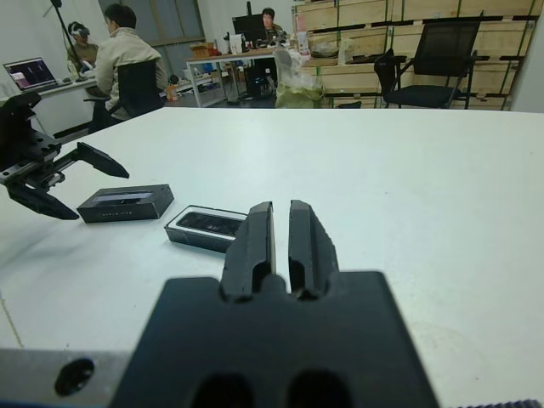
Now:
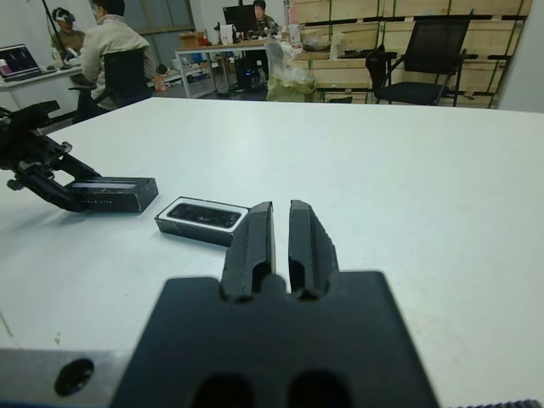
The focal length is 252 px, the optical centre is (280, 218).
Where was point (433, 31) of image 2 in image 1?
[443, 34]
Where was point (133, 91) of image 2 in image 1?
[145, 101]
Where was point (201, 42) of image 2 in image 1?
[211, 52]
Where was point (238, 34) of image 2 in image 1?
[247, 43]
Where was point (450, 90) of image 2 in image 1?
[461, 92]
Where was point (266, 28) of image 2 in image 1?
[274, 36]
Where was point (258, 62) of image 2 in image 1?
[267, 70]
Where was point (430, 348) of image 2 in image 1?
[447, 364]
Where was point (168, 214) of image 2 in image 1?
[178, 223]
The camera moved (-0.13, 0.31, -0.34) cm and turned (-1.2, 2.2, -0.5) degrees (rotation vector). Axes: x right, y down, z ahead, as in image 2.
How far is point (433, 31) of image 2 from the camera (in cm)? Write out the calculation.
Same point in image 1: (443, 34)
Lens distortion: small
Without the rotation = (443, 34) rotated by (1.2, -2.2, 0.5) degrees = (434, 32)
Shift in x = 434 - 433 = 1 px, too small to triangulate
Estimated depth ≈ 192.0 cm
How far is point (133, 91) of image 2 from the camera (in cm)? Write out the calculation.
Same point in image 1: (145, 101)
Lens distortion: small
Without the rotation = (145, 101) rotated by (1.2, -2.2, 0.5) degrees = (132, 91)
Shift in x = 132 - 133 = -1 px, too small to triangulate
Estimated depth ≈ 182.4 cm
